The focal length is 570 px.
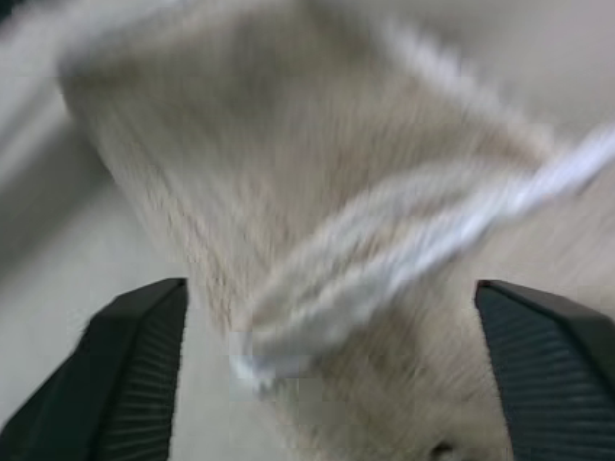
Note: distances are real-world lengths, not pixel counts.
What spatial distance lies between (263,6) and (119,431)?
0.195 meters

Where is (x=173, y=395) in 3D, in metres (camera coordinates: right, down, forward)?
(-0.021, 0.026, 0.090)

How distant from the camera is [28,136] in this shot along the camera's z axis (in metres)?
0.241

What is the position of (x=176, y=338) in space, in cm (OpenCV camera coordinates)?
(-2.2, 1.8, 9.4)

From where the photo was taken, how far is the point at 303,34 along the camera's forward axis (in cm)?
20.9

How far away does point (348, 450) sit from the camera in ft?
0.418

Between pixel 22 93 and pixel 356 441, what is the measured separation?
0.222 meters

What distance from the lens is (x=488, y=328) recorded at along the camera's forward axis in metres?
0.101

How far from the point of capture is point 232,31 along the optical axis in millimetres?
219

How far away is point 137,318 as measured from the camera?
77mm

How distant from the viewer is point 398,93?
182 mm

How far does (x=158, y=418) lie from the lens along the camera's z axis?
0.080m

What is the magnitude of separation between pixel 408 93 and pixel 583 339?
12.1 centimetres

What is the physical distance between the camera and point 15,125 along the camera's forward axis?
0.248 meters

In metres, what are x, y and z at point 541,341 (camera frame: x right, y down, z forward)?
(0.033, 0.016, 0.082)
